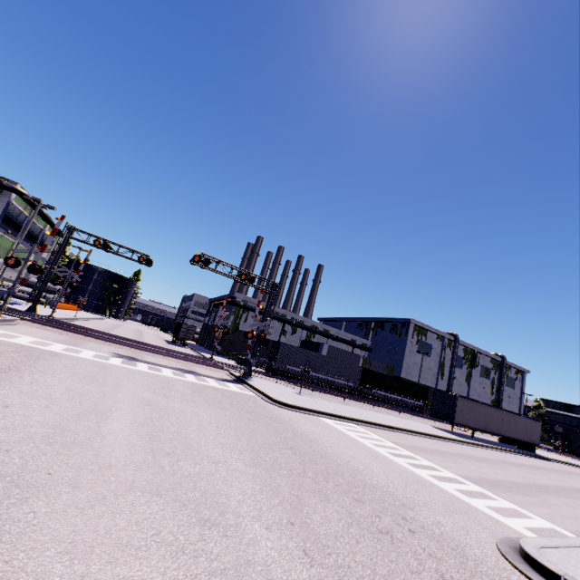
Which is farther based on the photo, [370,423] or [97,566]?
[370,423]

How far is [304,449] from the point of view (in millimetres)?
9602

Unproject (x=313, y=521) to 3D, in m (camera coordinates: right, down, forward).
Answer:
(0.42, 4.24, 5.31)

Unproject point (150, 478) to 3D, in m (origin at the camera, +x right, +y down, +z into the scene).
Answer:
(-2.48, 3.36, 5.16)

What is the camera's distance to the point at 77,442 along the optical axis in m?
5.70

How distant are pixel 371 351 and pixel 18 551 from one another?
201ft

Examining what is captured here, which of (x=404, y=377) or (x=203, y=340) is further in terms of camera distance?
(x=203, y=340)

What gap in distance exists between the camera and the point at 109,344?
21.6 metres

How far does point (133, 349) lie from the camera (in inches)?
896

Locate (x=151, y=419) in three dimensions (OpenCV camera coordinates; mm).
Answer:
(-3954, 3695, 8297)

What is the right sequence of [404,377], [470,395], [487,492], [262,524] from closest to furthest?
1. [262,524]
2. [487,492]
3. [404,377]
4. [470,395]

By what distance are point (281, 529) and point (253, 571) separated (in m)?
1.18

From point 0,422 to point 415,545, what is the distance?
8319 millimetres

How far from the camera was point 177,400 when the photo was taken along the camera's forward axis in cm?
1130

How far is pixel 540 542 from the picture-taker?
666 centimetres

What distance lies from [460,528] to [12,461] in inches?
363

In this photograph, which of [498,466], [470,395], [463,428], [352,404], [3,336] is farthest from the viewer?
[470,395]

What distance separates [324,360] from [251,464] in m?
29.7

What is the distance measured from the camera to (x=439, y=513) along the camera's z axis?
7.46m

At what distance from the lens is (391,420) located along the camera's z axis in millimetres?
23250

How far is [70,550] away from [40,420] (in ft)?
13.5

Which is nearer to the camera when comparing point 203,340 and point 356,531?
point 356,531

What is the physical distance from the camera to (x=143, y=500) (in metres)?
4.49
